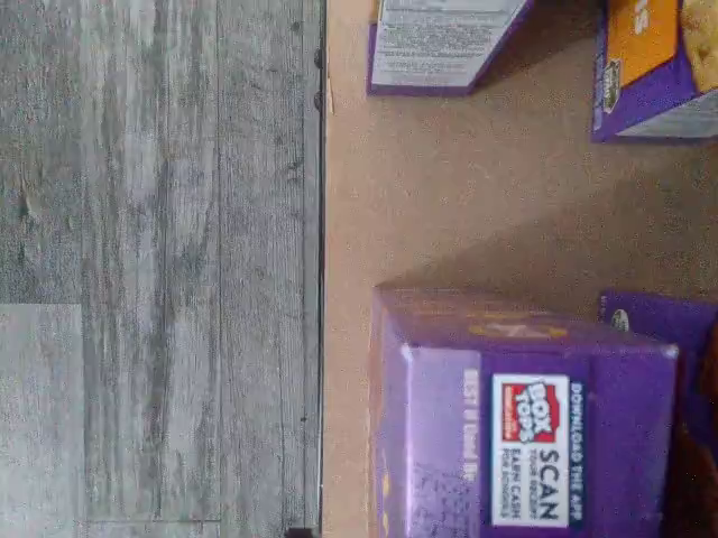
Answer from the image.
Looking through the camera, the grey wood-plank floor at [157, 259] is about 0.381 m away.
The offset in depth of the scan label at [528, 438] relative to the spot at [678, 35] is -0.116 m.
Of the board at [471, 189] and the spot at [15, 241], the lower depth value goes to the board at [471, 189].
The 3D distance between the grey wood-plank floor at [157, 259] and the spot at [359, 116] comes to 0.148 m.
